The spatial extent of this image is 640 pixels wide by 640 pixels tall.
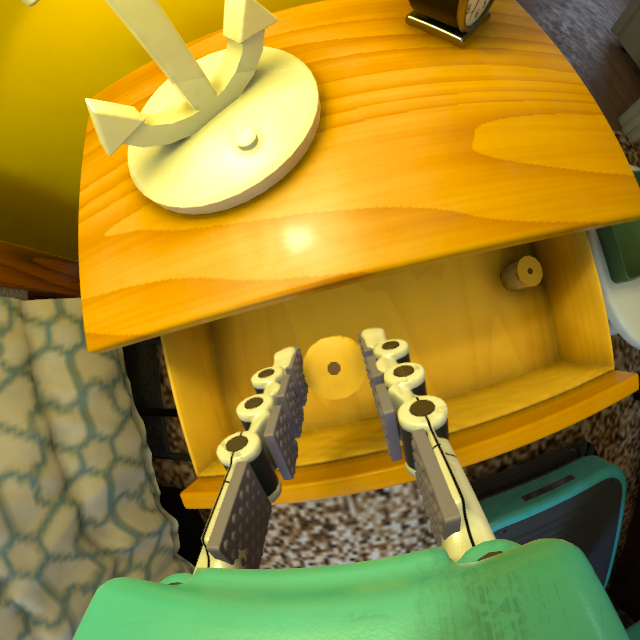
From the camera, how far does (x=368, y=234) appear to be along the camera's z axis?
18.4 centimetres

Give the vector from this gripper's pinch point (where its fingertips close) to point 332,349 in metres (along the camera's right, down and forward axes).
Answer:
(0.000, -0.011, 0.011)

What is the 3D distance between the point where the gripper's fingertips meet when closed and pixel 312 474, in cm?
11.7

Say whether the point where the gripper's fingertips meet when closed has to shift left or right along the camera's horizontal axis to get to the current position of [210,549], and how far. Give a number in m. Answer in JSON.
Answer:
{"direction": "left", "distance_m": 0.031}

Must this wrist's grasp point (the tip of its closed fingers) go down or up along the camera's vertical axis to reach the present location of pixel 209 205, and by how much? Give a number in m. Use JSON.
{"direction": "up", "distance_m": 0.097}

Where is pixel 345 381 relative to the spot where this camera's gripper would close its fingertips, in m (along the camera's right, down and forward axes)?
(0.006, 0.005, 0.009)

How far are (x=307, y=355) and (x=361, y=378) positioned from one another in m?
0.029

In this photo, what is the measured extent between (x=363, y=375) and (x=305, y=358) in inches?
1.19

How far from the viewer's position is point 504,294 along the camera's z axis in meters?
0.318

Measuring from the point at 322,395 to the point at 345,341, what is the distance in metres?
0.030

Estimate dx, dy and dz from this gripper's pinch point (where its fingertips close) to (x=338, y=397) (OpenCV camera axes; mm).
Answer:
(3, 13, 10)

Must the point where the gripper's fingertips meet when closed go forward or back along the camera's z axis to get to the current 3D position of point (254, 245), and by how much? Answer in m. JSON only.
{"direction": "forward", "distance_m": 0.045}

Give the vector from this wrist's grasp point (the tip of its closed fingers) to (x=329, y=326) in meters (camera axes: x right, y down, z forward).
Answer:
(0.004, -0.019, 0.193)

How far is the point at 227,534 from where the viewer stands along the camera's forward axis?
0.062 m

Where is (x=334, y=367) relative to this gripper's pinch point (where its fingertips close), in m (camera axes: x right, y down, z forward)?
(0.001, -0.002, 0.010)

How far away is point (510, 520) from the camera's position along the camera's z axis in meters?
0.485

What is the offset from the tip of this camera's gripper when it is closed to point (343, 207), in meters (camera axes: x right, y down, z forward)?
(0.008, -0.094, 0.039)

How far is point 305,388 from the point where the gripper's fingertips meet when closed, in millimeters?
17

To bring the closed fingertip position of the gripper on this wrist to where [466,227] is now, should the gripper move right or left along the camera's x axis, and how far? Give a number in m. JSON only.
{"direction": "right", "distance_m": 0.083}

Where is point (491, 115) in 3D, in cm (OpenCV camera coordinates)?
(12.4, -14.8, 17.6)
